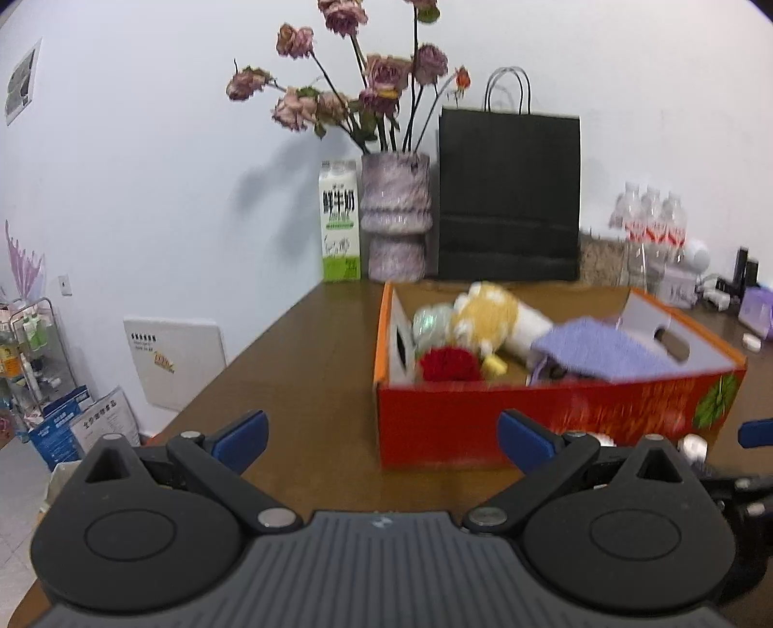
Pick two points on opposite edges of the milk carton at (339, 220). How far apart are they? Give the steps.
Real span: about 7.2 cm
Edge pixels: (320, 221), (358, 220)
Span in pixels = sqrt((358 - 320)^2 + (221 - 220)^2) = 38 px
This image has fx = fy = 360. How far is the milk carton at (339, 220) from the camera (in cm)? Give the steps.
Distance = focal length * real span / span in pixels = 360 * 7.2 / 38 = 68.2 cm
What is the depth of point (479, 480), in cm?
22.3
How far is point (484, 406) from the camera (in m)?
0.208
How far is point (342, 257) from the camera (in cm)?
68.6
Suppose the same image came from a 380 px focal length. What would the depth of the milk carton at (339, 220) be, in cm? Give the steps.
Distance = focal length * real span / span in pixels = 380 * 7.2 / 38 = 72.0 cm
